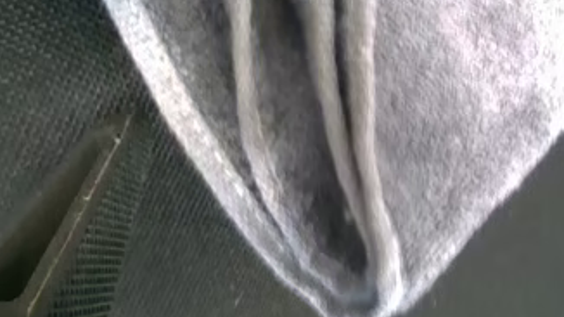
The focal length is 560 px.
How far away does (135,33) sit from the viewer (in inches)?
4.41

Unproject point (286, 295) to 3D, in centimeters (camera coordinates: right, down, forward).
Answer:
(0.2, 4.6, 18.8)

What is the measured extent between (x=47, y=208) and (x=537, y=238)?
0.241 meters

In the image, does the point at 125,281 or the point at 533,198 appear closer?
the point at 125,281

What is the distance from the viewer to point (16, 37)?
12.0 cm

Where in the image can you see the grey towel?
(457, 45)

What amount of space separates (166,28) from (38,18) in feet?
0.098

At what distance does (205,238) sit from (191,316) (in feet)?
0.084

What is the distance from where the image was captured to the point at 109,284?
0.100 m

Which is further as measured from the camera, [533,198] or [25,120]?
[533,198]

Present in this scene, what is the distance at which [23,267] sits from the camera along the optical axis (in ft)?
0.277

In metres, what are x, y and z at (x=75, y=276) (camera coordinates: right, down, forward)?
(-0.031, 0.018, 0.085)

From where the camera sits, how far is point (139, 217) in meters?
0.150

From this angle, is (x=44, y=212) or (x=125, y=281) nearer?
(x=44, y=212)

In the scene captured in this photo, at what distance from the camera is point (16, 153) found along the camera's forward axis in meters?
0.128

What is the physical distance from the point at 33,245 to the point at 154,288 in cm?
7.6

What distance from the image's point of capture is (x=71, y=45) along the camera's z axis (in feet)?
0.415

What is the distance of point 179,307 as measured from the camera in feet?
0.545
